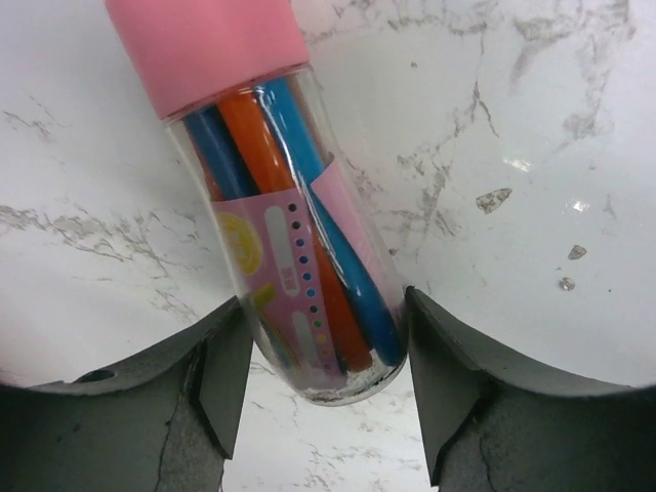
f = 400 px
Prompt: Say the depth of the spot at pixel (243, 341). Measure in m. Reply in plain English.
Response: Looks like 0.125 m.

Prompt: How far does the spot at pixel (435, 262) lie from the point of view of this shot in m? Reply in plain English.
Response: 0.144 m from the camera.

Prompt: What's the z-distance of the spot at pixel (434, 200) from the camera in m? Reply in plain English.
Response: Approximately 0.133 m.

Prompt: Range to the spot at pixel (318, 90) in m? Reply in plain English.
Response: The depth is 0.123 m.

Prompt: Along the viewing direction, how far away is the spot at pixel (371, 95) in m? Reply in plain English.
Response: Somewhere near 0.122 m.

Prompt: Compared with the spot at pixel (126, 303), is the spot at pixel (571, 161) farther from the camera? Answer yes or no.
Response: No.

